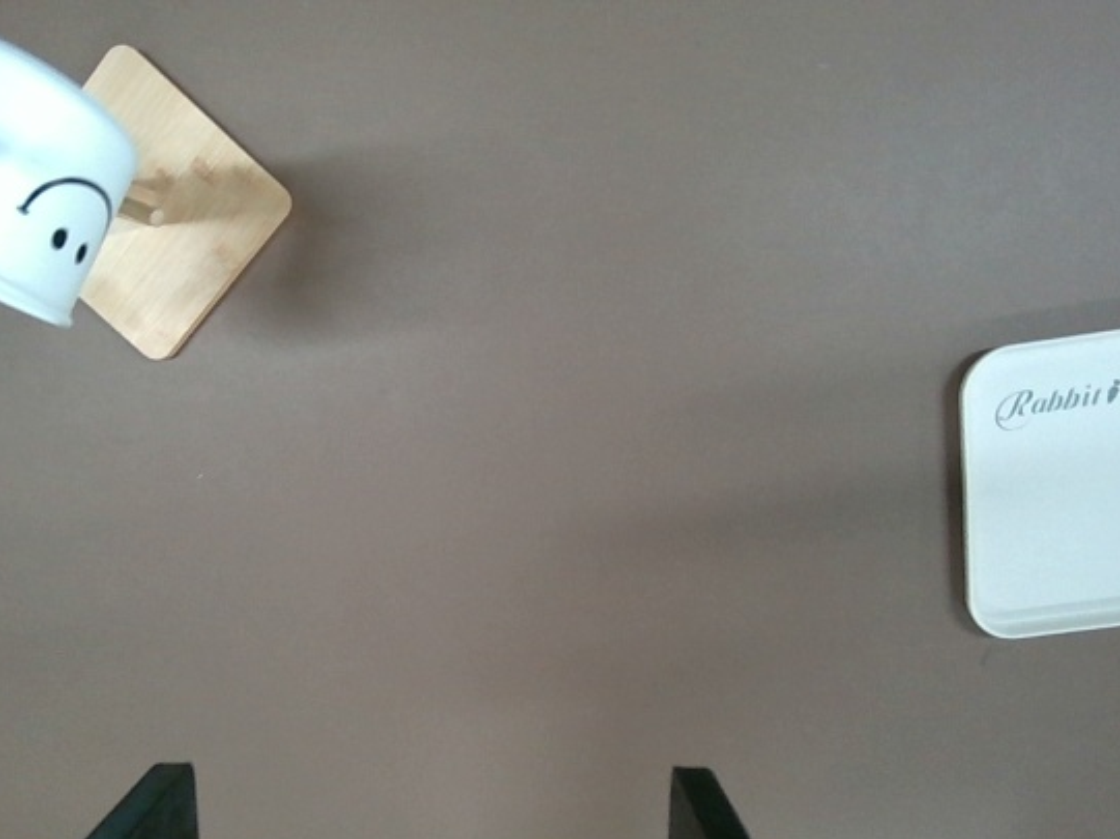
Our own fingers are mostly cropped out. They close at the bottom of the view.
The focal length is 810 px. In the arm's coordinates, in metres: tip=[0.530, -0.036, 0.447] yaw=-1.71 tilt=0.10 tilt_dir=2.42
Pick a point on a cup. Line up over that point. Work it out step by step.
Cup: pixel (7, 212)
Spot straight below the gripper: (503, 487)
Gap right in the picture ≈ -0.181 m
Gap up in the picture ≈ 0.152 m
Picture right, in the arm's axes = (cos(yaw), sin(yaw)) = (cos(-1.71), sin(-1.71)) = (-0.139, -0.990)
Picture up, in the arm's axes = (-sin(yaw), cos(yaw)) = (0.990, -0.139)
Move = gap right × picture right + gap up × picture up = -0.181 × (-0.139, -0.990) + 0.152 × (0.990, -0.139) = (0.176, 0.158) m
Goal = tip + move = (0.530, -0.036) + (0.176, 0.158) = (0.706, 0.122) m
Distance to move = √(0.176² + 0.158²) = 0.237 m
Already lined up (within 0.02 m)? 0.237 ≥ 0.02, so no
